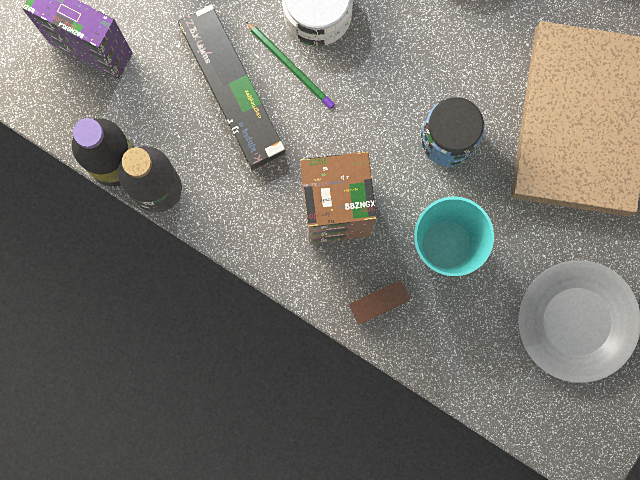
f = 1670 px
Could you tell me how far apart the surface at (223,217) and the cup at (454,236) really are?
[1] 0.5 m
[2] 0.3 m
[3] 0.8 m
[2]
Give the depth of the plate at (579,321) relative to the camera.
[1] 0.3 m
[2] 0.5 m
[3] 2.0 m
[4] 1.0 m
[3]
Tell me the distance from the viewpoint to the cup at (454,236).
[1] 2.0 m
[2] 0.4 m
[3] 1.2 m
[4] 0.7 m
[1]
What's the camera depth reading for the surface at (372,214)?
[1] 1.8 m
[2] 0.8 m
[1]
